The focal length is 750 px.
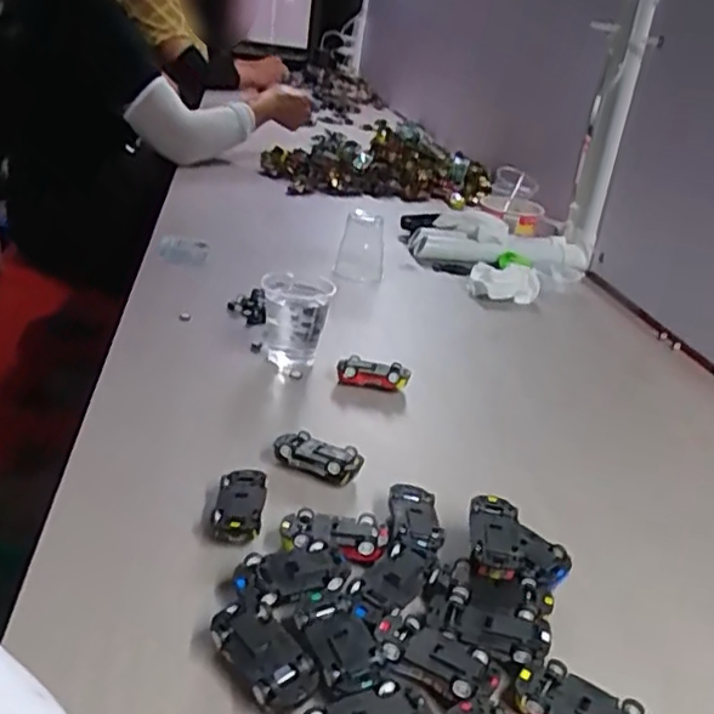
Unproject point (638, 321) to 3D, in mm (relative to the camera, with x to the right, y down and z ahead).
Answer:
(334, -43, 885)

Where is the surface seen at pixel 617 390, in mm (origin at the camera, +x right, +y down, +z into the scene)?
(261, 33, 747)

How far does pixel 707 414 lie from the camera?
2.254ft

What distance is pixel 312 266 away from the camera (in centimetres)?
97.6

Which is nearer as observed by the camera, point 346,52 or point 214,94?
point 214,94

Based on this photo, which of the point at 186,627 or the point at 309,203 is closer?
the point at 186,627

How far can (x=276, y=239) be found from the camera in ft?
3.455

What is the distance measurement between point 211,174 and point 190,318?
611 millimetres

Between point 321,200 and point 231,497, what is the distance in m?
0.822

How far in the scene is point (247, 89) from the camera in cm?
221.4

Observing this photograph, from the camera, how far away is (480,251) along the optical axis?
993 millimetres

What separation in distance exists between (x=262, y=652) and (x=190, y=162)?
1.095 metres

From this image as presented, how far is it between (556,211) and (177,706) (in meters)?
0.874

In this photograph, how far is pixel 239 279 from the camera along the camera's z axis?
0.853 metres

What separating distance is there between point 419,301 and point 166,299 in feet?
0.974

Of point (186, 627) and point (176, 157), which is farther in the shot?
point (176, 157)

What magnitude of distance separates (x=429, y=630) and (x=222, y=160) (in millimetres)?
1101

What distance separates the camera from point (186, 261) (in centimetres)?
91.1

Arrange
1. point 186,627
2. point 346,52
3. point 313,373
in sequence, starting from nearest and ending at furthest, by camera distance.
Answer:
point 186,627 < point 313,373 < point 346,52

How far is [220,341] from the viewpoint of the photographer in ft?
2.389

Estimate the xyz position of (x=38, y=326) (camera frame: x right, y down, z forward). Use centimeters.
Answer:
(-62.2, -6.0, 145.3)

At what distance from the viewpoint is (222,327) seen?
749 millimetres

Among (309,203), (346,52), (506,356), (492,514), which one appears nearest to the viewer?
(492,514)
